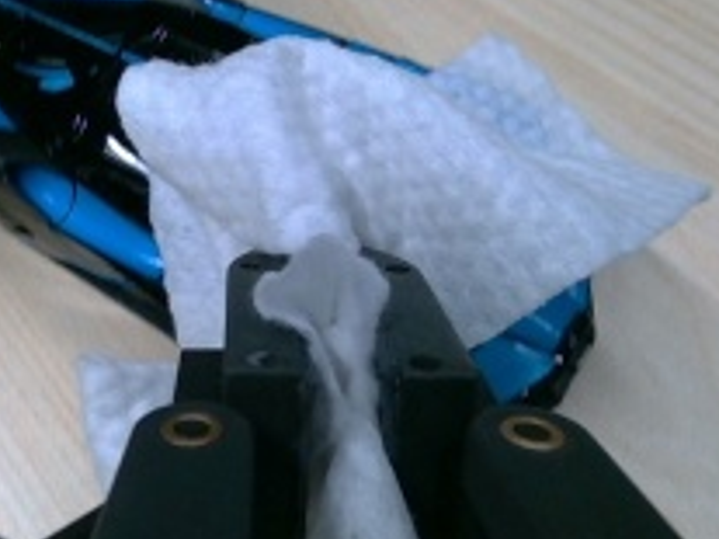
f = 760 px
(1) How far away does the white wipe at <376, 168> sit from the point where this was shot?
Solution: Roughly 9 cm.
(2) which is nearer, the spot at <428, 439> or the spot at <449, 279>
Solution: The spot at <428, 439>.
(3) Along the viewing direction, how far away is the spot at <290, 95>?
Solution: Roughly 9 cm.
